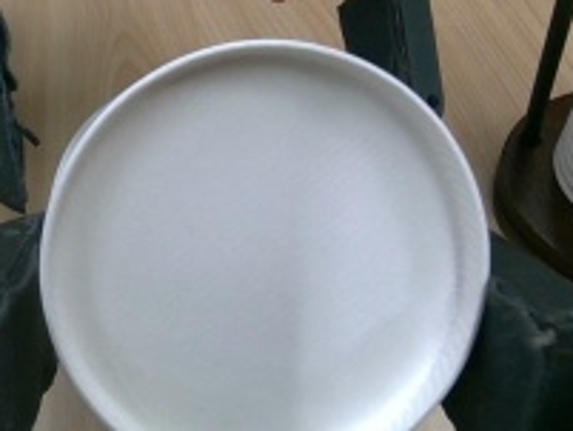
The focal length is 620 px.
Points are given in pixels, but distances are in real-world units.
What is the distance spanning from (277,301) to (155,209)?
0.019 meters

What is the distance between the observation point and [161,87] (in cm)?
7.4

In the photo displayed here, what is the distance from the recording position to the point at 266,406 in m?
0.079

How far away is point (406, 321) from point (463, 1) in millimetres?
317

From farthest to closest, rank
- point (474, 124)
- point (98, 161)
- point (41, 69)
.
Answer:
point (41, 69), point (474, 124), point (98, 161)

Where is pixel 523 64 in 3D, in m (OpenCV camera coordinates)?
(0.113, -0.073, 0.325)

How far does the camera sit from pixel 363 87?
0.256 ft

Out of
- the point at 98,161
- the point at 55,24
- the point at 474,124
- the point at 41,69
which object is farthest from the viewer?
the point at 55,24

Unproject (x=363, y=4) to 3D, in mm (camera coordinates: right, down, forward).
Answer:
(18, -51, 154)

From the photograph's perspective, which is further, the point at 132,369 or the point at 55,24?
the point at 55,24

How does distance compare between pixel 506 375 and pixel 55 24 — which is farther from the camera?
pixel 55 24

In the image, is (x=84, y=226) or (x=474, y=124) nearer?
(x=84, y=226)

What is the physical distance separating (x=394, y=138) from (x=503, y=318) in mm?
25

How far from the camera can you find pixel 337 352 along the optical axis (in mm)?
80

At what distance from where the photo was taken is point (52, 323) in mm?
72

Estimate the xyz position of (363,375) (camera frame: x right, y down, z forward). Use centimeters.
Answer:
(0.9, 2.0, 8.1)

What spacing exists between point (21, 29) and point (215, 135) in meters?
0.346

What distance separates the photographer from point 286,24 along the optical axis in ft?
1.167

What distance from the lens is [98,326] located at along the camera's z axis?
2.95 inches

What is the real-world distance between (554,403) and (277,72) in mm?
50

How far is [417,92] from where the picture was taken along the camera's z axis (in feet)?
0.474

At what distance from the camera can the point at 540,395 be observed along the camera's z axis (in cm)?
7.5
